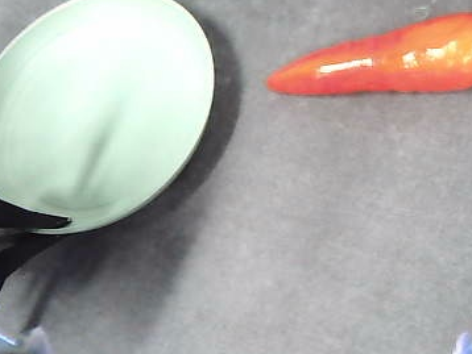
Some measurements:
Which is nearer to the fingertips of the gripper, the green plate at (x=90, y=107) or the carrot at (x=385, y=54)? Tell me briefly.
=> The answer is the carrot.
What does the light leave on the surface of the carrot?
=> Bright, shiny highlights
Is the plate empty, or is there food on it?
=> Empty
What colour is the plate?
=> The plate is pale green.
